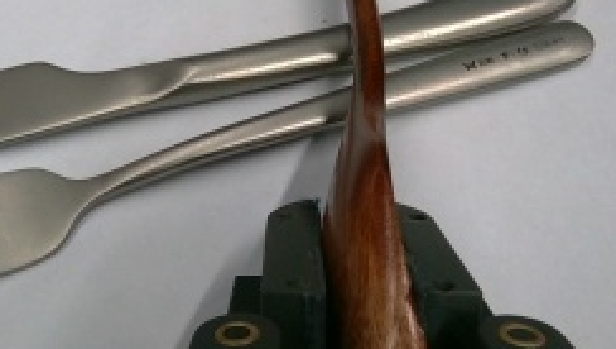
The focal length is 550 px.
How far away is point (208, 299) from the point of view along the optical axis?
0.365ft

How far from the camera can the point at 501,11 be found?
0.482 ft

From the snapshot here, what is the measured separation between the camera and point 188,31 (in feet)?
0.473

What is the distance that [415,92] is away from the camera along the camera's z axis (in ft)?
0.442

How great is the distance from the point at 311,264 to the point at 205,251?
4.1cm

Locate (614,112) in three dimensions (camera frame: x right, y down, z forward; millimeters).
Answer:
(76, -15, 138)

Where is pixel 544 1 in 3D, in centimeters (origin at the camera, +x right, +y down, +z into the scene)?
(6.2, -4.5, 14.9)

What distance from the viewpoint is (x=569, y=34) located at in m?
0.146

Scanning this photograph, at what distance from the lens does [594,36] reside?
15.0 centimetres

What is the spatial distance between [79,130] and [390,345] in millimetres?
92

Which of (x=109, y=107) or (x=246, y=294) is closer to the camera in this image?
(x=246, y=294)

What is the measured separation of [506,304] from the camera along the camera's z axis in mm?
114

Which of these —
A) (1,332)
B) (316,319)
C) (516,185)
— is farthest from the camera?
(516,185)

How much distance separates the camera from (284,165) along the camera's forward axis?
12.7 centimetres

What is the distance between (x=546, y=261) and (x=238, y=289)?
7.0 cm

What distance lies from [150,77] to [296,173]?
0.042m

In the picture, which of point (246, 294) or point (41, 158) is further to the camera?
point (41, 158)

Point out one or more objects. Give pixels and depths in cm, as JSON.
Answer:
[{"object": "knife", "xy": [142, 87], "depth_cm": 13.1}, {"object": "fork", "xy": [142, 163], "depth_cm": 12.2}]
